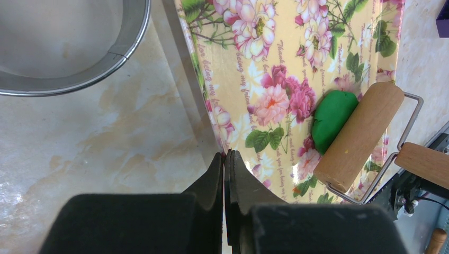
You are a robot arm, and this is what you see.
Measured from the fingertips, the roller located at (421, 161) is 5.8 in away.
